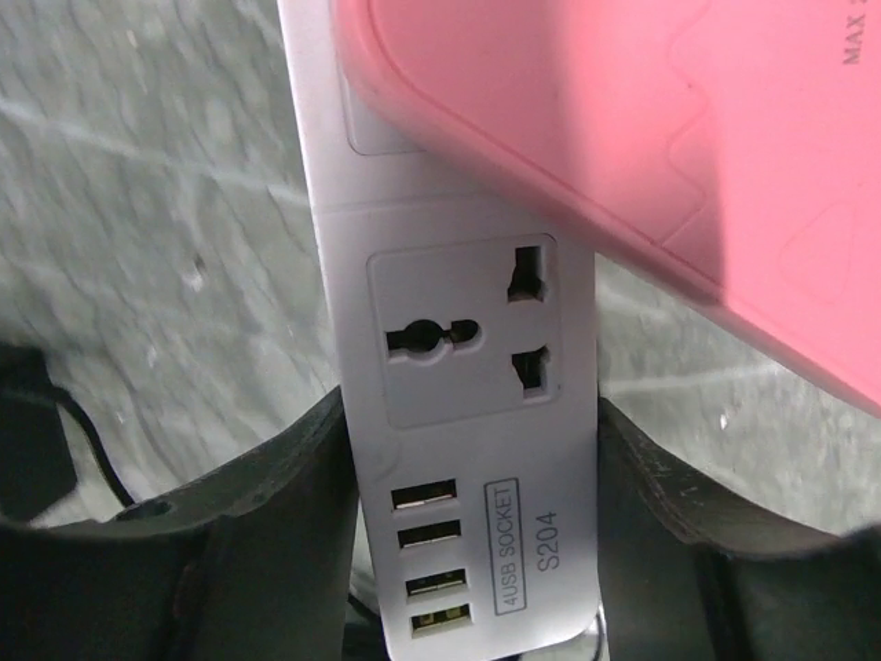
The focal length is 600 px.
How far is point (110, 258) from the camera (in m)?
0.155
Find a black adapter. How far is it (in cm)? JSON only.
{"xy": [2, 474], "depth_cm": 16.0}
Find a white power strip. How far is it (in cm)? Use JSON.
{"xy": [460, 285], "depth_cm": 10.2}
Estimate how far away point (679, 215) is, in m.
0.078
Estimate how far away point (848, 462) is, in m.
0.149
